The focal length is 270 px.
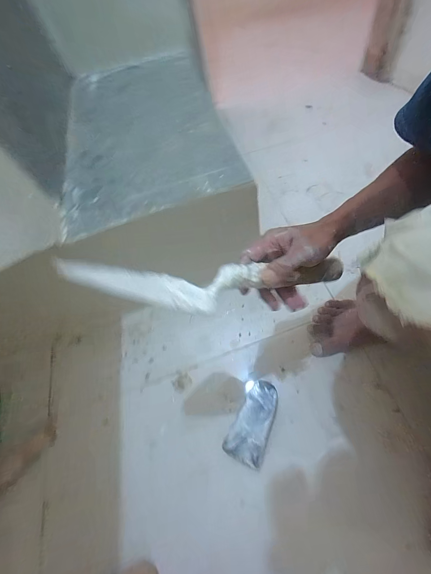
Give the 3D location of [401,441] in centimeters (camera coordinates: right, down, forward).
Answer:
(31.4, 25.0, 44.9)

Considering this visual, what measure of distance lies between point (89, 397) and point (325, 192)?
74.5cm

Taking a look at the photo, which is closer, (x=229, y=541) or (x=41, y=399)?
(x=229, y=541)

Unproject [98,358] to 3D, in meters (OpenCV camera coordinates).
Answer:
(-0.225, 0.133, 0.599)

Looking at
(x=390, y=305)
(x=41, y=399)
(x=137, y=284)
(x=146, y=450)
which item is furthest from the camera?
(x=41, y=399)

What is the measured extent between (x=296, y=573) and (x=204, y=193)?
57.2cm

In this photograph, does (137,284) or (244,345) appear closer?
(137,284)

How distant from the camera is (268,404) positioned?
1.594 ft

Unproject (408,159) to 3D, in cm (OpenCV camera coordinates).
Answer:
(26.6, -17.6, 31.9)

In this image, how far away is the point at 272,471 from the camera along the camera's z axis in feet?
1.561

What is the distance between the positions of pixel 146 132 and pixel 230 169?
217mm

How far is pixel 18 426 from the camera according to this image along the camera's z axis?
587 millimetres

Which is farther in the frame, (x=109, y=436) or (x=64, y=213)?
(x=109, y=436)

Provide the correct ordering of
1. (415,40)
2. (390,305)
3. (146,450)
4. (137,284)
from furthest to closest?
1. (415,40)
2. (146,450)
3. (137,284)
4. (390,305)

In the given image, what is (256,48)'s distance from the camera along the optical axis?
1131mm

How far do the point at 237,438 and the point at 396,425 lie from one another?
0.890 feet

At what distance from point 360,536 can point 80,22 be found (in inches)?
54.75

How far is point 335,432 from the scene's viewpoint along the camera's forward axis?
0.482 metres

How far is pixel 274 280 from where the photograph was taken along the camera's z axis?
29.5cm

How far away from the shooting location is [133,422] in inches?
21.61

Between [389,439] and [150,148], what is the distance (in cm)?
67.8

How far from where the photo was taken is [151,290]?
0.836 feet

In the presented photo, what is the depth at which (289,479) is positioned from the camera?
47.0cm
